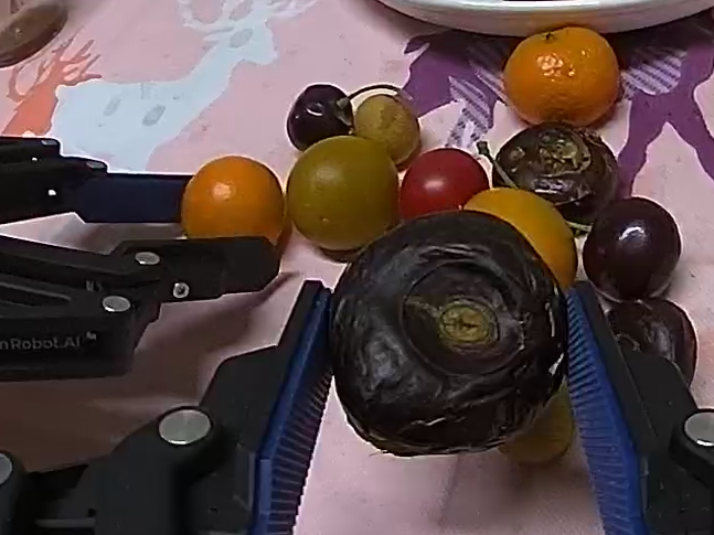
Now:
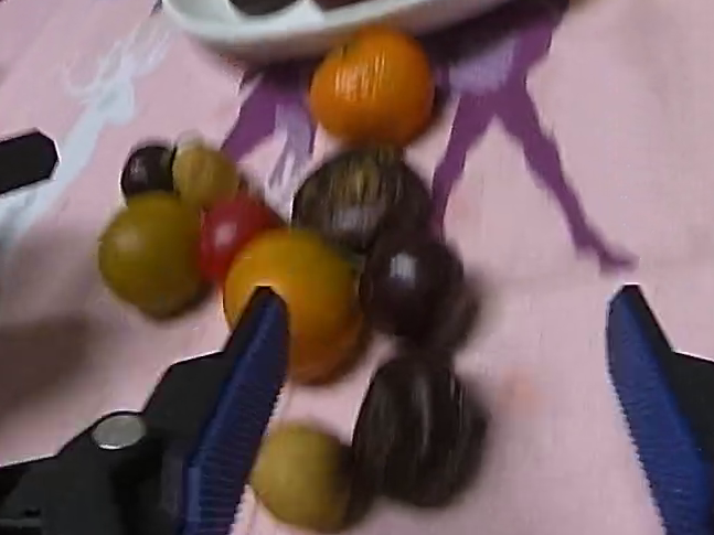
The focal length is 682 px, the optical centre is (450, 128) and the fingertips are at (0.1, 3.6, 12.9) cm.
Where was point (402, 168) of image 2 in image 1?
[604, 148]
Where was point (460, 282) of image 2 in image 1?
[676, 252]
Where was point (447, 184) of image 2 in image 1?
[631, 169]
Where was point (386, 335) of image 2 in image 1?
[606, 289]
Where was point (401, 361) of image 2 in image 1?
[624, 311]
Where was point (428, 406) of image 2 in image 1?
[672, 348]
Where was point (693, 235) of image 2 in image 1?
out of view
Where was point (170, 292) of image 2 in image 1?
[362, 231]
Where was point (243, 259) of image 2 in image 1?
[469, 206]
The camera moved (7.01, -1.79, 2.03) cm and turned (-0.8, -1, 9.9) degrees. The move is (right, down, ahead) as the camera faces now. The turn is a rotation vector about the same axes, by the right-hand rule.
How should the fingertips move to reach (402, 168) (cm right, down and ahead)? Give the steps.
In image 1: (604, 148)
Lens distortion: small
Without the rotation = (604, 148) rotated by (0.8, 1, -9.9) degrees = (617, 111)
Disparity in x = 617 - 402 = 215 px
Pixels from centre = 617 - 450 = 167 px
Depth = (focal length * move right - pixels from centre * move ahead) / disparity = (682 * 7.01 - 167 * 2.03) / 215 = (4780.82 - 339.01) / 215 = 4441.81 / 215 = 20.7 cm
Right of the camera = (x - centre x) * depth / focal length = (402 - 450) * 20.7 / 682 = -1.5 cm
Down from the camera = (y - centre y) * depth / focal length = (168 - 128) * 20.7 / 682 = 1.2 cm
Offset = (right, down, depth) - fingertips = (-1.5, 1.2, 20.7) - (0.1, 3.6, 12.9) = (-1.6, -2.4, 7.8) cm
Between the fingers? no
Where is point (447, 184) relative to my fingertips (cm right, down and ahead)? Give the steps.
In image 1: (631, 169)
Lens distortion: small
Without the rotation = (631, 169) rotated by (0.8, 1, -9.9) degrees = (647, 127)
Disparity in x = 647 - 447 = 200 px
Pixels from centre = 647 - 450 = 197 px
Depth = (focal length * move right - pixels from centre * move ahead) / disparity = (682 * 7.01 - 197 * 2.03) / 200 = (4780.82 - 399.91) / 200 = 4380.91 / 200 = 21.9 cm
Right of the camera = (x - centre x) * depth / focal length = (447 - 450) * 21.9 / 682 = -0.1 cm
Down from the camera = (y - centre y) * depth / focal length = (184 - 128) * 21.9 / 682 = 1.8 cm
Offset = (right, down, depth) - fingertips = (-0.1, 1.8, 21.9) - (0.1, 3.6, 12.9) = (-0.2, -1.8, 9.0) cm
Between the fingers? no
